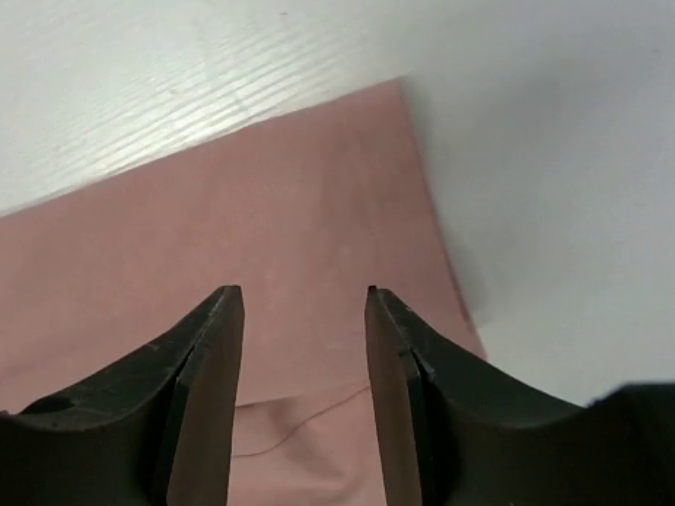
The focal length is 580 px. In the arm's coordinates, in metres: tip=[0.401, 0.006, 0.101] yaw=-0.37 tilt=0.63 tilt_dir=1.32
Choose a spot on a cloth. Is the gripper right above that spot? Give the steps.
Cloth: pixel (303, 207)
Spot straight below the gripper: (325, 214)
Gap right in the image ≈ -0.010 m
Gap up in the image ≈ 0.003 m
Image right, in the arm's axes = (cos(yaw), sin(yaw)) = (cos(-0.37), sin(-0.37)) = (0.932, -0.362)
Image up, in the arm's axes = (-sin(yaw), cos(yaw)) = (0.362, 0.932)
Move = gap right · image right + gap up · image up = -0.010 · (0.932, -0.362) + 0.003 · (0.362, 0.932) = (-0.008, 0.006) m
New position = tip + move = (0.401, 0.006) + (-0.008, 0.006) = (0.393, 0.012) m
Length of the move = √((-0.008)² + 0.006²) = 0.010 m
Lined up (within 0.02 m)? 0.010 < 0.02, so yes
